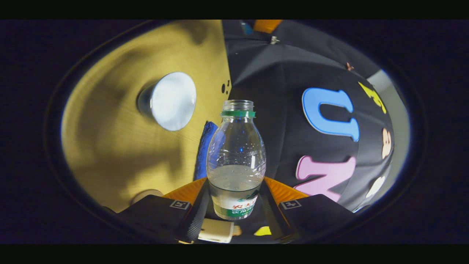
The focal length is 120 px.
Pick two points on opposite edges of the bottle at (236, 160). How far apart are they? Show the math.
Actual size ≈ 5.8 cm
Edges: (206, 160), (265, 160)
Size in pixels = 265 - 206 = 59 px
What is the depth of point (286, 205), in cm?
7.3
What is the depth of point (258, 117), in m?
0.636
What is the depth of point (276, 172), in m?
0.511
